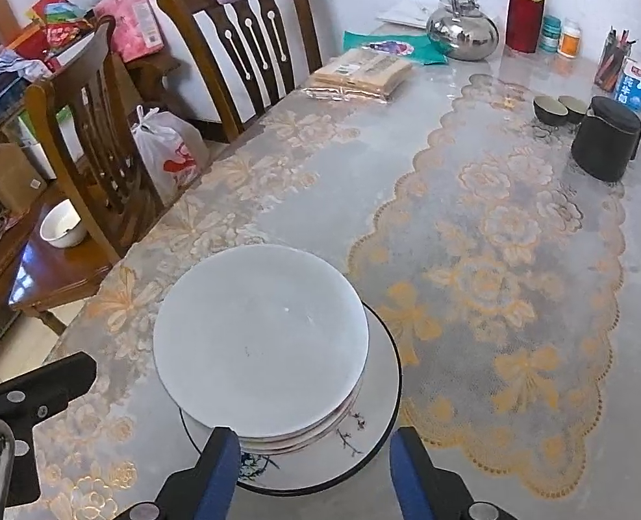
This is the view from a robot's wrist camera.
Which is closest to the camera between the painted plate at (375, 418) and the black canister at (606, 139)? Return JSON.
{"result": "painted plate"}

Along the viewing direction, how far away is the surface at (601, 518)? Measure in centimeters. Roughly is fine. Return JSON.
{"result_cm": 23}

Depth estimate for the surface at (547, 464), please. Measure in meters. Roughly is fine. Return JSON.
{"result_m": 0.27}

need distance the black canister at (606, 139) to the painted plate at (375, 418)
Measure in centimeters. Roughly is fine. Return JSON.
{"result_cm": 49}

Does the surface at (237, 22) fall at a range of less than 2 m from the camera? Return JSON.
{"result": true}

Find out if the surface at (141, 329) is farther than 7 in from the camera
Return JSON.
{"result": true}

